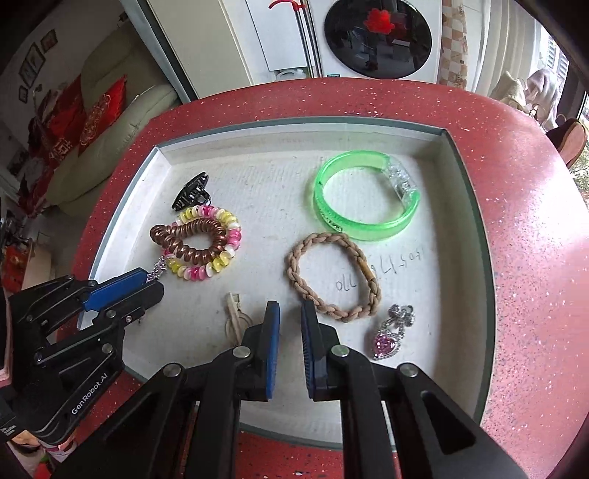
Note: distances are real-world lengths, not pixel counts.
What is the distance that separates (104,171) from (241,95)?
0.82m

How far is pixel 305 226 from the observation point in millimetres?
155

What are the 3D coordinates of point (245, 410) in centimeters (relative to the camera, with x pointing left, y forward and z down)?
(2.6, 11.2, 9.7)

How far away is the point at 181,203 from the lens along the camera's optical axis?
17.9 cm

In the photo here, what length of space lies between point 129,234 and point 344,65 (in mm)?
1129

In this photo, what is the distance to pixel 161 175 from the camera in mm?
221

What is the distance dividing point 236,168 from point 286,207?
7.2cm

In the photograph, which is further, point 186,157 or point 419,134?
point 186,157

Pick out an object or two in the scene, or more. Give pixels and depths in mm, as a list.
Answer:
- beige clip [232, 316]: 135 mm

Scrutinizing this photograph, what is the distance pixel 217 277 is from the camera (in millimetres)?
153

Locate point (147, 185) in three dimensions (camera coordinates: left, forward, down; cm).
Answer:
(15.3, 20.3, -7.1)

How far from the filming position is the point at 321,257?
0.14 metres

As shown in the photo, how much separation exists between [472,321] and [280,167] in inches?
7.20

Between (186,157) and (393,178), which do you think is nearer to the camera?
(393,178)

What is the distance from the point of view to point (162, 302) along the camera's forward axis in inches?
6.10

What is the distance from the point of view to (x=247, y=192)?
0.18m

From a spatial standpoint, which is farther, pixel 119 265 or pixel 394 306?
pixel 119 265

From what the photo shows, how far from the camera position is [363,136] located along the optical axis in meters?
0.16
